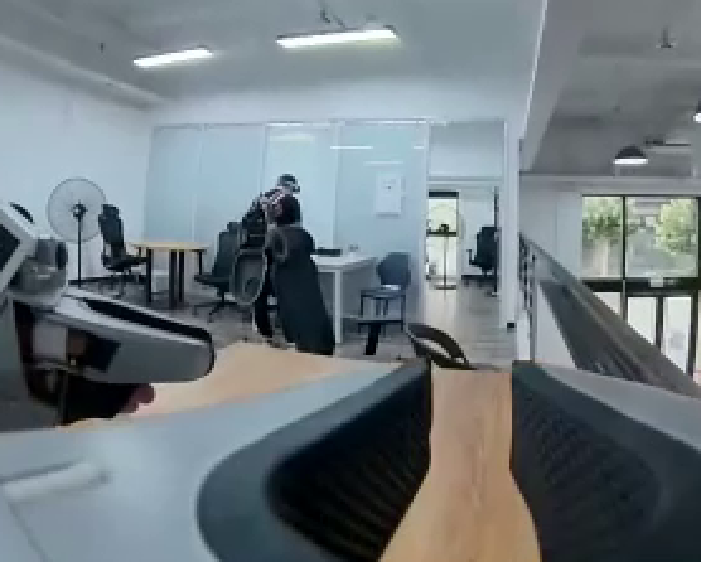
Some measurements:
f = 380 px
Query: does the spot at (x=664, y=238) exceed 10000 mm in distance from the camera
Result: Nope.
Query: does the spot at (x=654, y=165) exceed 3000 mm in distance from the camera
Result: Yep.
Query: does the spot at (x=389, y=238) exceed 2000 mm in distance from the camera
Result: Yep.
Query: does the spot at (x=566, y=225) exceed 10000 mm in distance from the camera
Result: Nope.
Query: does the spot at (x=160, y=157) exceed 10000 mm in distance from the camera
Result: Nope.
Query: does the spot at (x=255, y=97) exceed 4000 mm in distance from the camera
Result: Yep.
